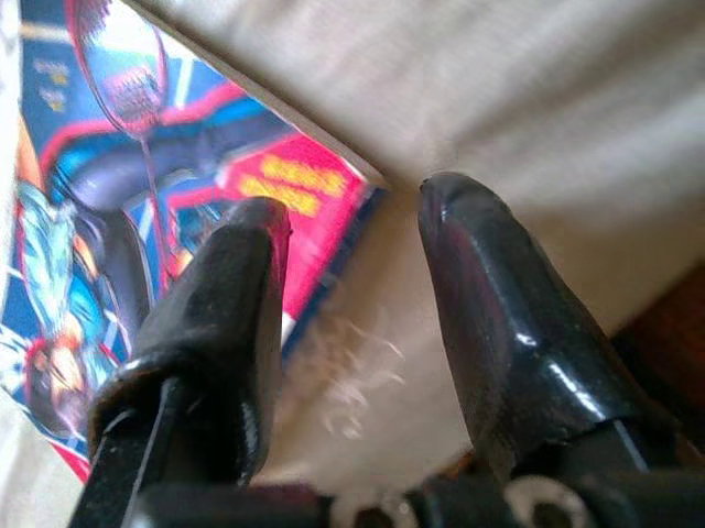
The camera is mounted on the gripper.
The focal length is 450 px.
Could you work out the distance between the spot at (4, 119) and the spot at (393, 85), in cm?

Estimated: 17.3 centimetres.

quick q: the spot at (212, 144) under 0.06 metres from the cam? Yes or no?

no

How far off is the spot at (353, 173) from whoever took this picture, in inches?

It's roughly 4.6 inches from the lens.

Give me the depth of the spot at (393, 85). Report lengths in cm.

Close to 11.4 centimetres.

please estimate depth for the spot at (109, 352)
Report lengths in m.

Looks like 0.184 metres.

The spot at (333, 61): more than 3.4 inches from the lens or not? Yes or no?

yes

